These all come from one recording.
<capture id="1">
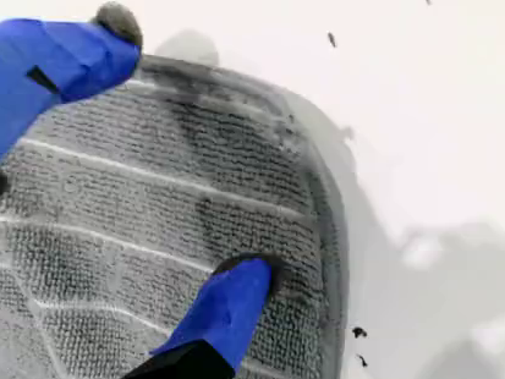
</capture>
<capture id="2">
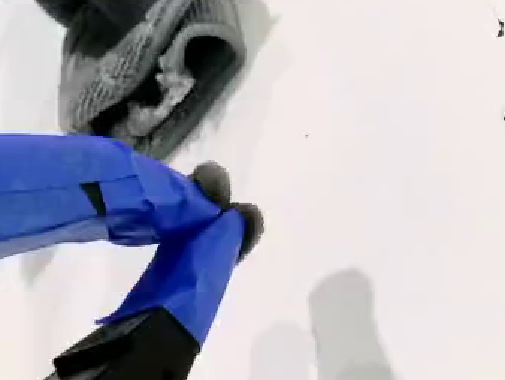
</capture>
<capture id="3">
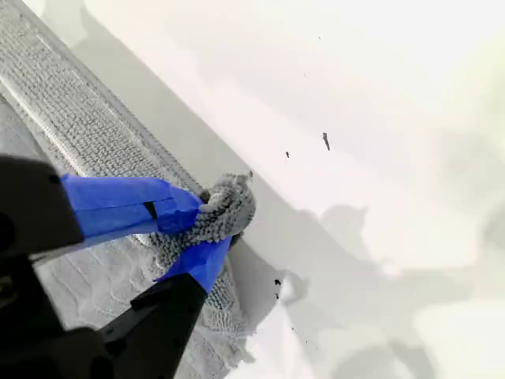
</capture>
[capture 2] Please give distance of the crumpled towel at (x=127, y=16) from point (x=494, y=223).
About 0.172m apart.
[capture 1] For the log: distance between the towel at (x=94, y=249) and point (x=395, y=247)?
roughly 0.084m
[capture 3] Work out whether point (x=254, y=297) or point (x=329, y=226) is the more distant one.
Point (x=254, y=297) is deeper.
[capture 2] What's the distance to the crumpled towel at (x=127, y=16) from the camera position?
Looks like 0.262m.
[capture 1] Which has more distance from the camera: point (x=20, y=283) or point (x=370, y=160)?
My answer is point (x=20, y=283).
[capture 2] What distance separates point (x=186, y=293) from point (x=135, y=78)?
My estimate is 0.160m.
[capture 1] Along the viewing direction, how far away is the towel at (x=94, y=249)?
Roughly 0.158m.
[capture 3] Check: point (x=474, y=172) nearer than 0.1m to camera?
no
